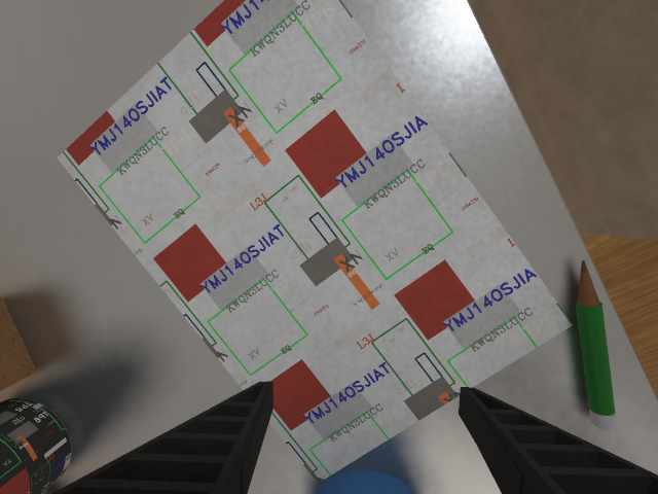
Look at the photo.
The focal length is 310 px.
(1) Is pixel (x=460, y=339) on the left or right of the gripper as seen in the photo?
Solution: right
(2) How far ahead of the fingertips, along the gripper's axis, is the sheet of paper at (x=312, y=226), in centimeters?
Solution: 12.1 cm
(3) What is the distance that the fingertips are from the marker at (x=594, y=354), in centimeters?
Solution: 18.4 cm
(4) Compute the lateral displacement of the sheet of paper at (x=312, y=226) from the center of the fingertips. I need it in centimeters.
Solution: left by 2.5 cm
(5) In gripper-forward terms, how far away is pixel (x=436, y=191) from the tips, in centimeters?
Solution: 11.7 cm
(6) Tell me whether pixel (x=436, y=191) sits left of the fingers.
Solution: no
